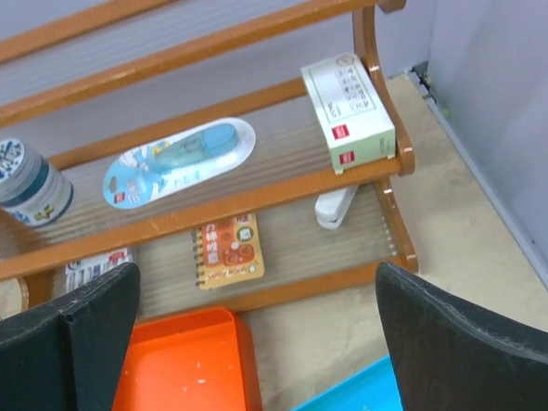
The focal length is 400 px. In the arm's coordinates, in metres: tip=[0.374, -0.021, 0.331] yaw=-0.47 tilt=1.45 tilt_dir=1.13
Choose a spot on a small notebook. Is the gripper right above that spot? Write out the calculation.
Small notebook: at (229, 262)
Where the gripper would land: (338, 396)
Error right in the picture ≈ -0.115 m
Error up in the picture ≈ 0.159 m
Picture right, in the arm's axes = (cos(yaw), sin(yaw)) = (cos(-0.47), sin(-0.47)) = (0.892, -0.453)
Picture up, in the arm's axes = (-sin(yaw), cos(yaw)) = (0.453, 0.892)
Move = error right · picture right + error up · picture up = -0.115 · (0.892, -0.453) + 0.159 · (0.453, 0.892) = (-0.031, 0.194) m
New position = tip + move = (0.374, -0.021) + (-0.031, 0.194) = (0.343, 0.173) m
Length of the move = √((-0.031)² + 0.194²) = 0.196 m
Lined up (within 0.02 m)? 0.196 ≥ 0.02, so no
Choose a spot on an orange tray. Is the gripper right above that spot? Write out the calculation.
Orange tray: at (188, 396)
Where the gripper would land: (338, 396)
Error right in the picture ≈ -0.170 m
Error up in the picture ≈ 0.012 m
Picture right, in the arm's axes = (cos(yaw), sin(yaw)) = (cos(-0.47), sin(-0.47)) = (0.892, -0.453)
Picture up, in the arm's axes = (-sin(yaw), cos(yaw)) = (0.453, 0.892)
Move = error right · picture right + error up · picture up = -0.170 · (0.892, -0.453) + 0.012 · (0.453, 0.892) = (-0.146, 0.088) m
New position = tip + move = (0.374, -0.021) + (-0.146, 0.088) = (0.228, 0.067) m
Length of the move = √((-0.146)² + 0.088²) = 0.170 m
Lined up (within 0.02 m)? 0.170 ≥ 0.02, so no
